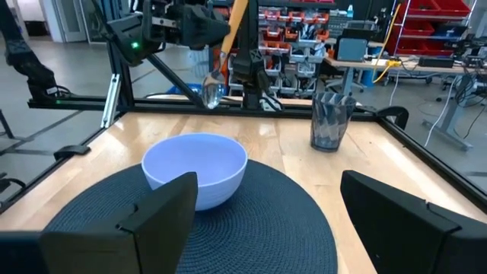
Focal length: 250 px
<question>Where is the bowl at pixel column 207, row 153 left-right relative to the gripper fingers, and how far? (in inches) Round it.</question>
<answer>My estimate is 3 in to the left.</answer>
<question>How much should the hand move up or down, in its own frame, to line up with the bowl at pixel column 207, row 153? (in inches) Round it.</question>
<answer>Move the gripper 5 in down.</answer>
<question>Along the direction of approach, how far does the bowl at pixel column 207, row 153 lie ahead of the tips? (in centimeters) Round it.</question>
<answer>That'd be 29 cm.</answer>
